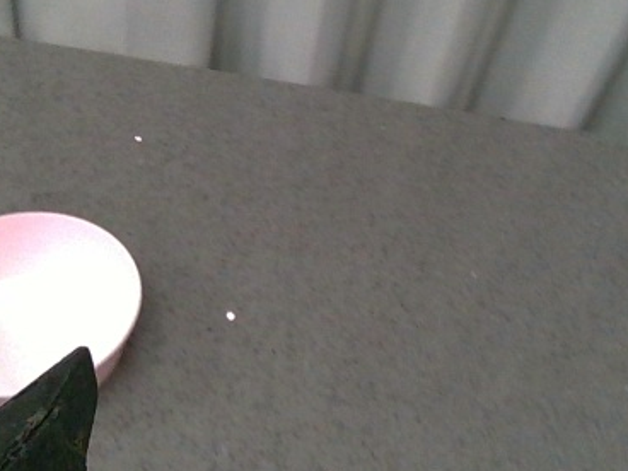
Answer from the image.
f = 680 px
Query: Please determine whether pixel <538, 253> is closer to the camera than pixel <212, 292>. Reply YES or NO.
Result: NO
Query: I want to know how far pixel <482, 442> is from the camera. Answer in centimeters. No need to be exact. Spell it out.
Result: forty centimetres
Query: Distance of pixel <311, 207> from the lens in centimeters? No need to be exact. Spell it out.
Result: fifty-one centimetres
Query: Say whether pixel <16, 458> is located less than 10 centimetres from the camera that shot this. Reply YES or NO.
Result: YES
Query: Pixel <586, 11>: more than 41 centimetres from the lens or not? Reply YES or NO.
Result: YES
